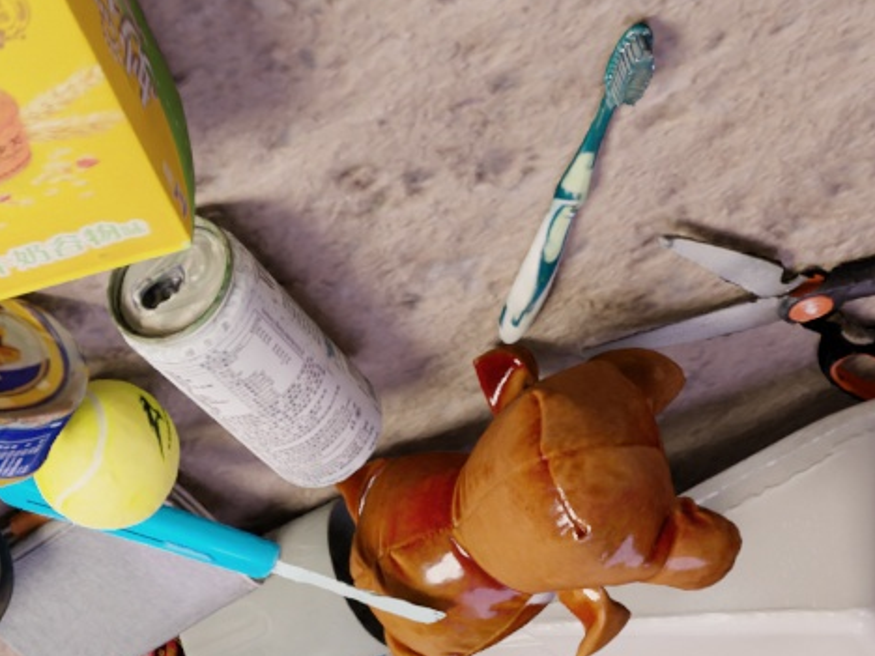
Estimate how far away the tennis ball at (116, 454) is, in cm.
75.2
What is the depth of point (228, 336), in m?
0.677
